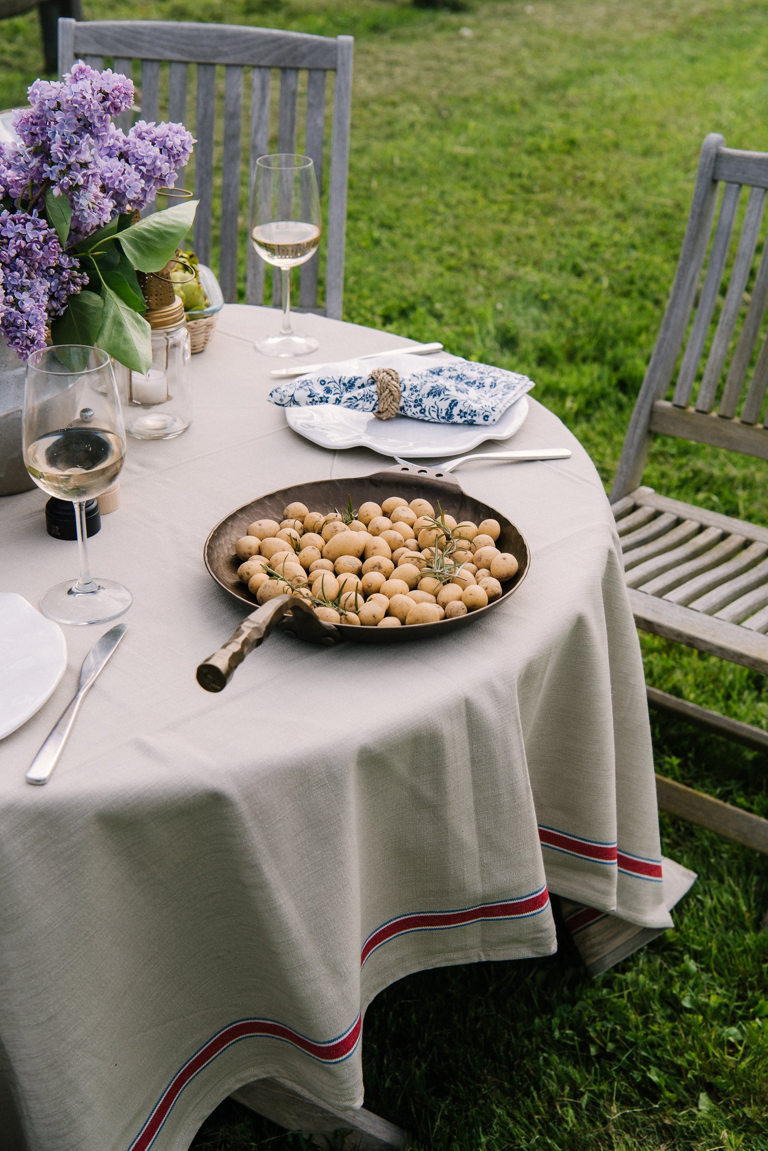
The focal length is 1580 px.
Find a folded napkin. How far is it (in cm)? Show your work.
Pixel: (416, 387)
Endpoints: (276, 387), (529, 389)
Size in pixels = sqrt((529 - 276)^2 + (389 - 387)^2) = 253 px
Real size: about 25.0 cm
Depth = focal length * real size / size in pixels = 1580 * 25.0 / 253 = 156.1 cm
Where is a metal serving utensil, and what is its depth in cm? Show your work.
Pixel: (494, 455)
Endpoints: (392, 457), (569, 450)
Size in pixels = sqrt((569 - 392)^2 + (457 - 450)^2) = 177 px
Real size: about 16.8 cm
Depth = focal length * real size / size in pixels = 1580 * 16.8 / 177 = 150.0 cm
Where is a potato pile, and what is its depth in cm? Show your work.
Pixel: (377, 563)
Endpoints: (237, 556), (515, 568)
Size in pixels = sqrt((515 - 237)^2 + (568 - 556)^2) = 278 px
Real size: about 22.5 cm
Depth = focal length * real size / size in pixels = 1580 * 22.5 / 278 = 127.9 cm
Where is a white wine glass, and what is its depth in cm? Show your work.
Pixel: (75, 462)
Endpoints: (65, 344), (87, 623)
Size in pixels = sqrt((87 - 65)^2 + (623 - 344)^2) = 280 px
Real size: about 21.5 cm
Depth = focal length * real size / size in pixels = 1580 * 21.5 / 280 = 121.3 cm
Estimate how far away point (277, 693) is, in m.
1.20
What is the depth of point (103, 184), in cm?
130.2
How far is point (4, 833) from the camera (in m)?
1.11
